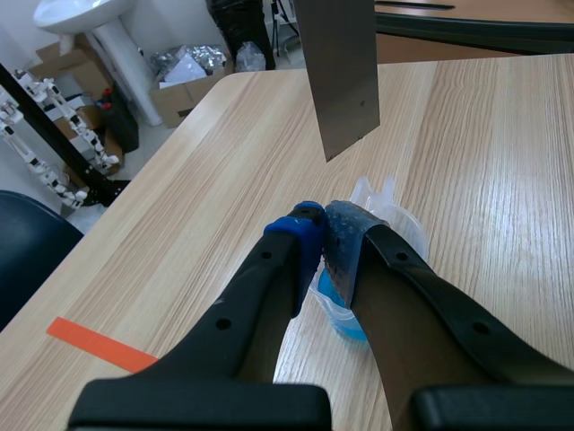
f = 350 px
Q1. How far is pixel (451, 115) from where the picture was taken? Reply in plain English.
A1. 452 mm.

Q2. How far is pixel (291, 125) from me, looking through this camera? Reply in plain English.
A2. I'd estimate 531 mm.

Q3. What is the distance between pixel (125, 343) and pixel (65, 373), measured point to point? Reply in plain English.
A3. Somewhere around 63 mm.

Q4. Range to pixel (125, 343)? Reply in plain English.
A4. Approximately 348 mm.

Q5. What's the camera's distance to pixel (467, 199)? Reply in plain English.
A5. Roughly 360 mm.

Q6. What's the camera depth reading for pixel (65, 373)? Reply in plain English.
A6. The depth is 342 mm.

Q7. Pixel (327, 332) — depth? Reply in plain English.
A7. 303 mm, roughly.

